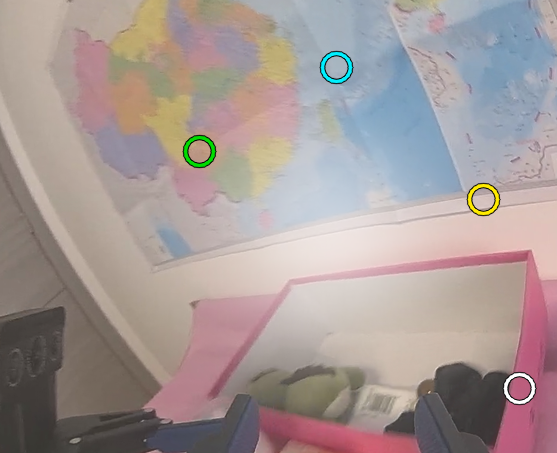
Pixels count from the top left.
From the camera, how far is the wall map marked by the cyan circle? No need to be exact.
32 cm.

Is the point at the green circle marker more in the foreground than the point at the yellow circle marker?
No

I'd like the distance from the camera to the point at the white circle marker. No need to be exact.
17 cm, roughly.

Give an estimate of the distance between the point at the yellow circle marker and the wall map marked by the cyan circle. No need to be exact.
It comes to 18 cm.

